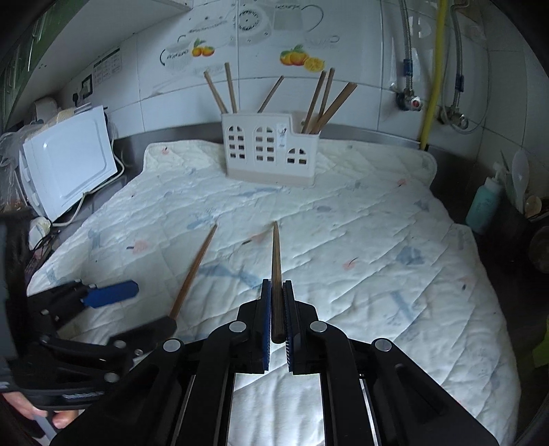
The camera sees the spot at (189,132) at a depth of 0.485 m.
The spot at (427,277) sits 0.214 m from the camera.
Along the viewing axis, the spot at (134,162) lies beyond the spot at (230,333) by 0.505 m.
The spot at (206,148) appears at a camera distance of 0.484 m.
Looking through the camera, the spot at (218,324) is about 0.185 m away.
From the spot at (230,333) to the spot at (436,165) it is 0.550 m.
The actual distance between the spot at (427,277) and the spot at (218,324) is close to 0.252 m.
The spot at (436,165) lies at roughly 0.380 m from the camera.
